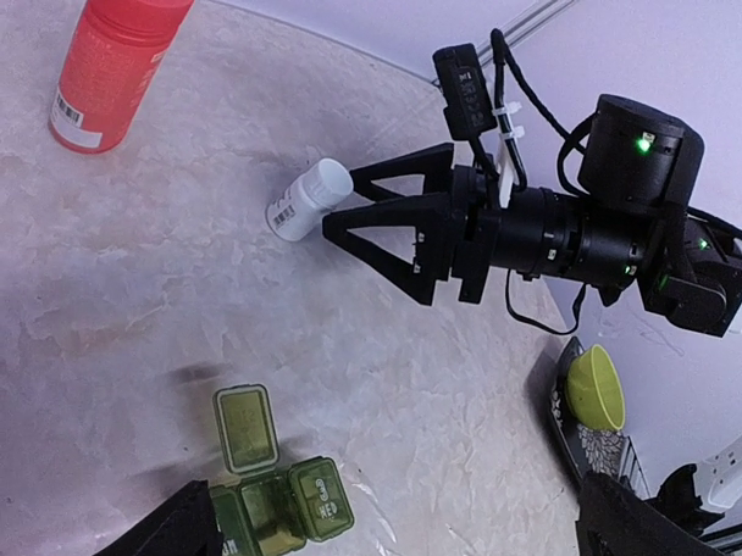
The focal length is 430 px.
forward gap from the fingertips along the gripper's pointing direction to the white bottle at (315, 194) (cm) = 19.6
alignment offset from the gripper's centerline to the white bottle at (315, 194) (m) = 0.047 to the left and 0.028 up
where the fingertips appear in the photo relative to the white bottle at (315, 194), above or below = below
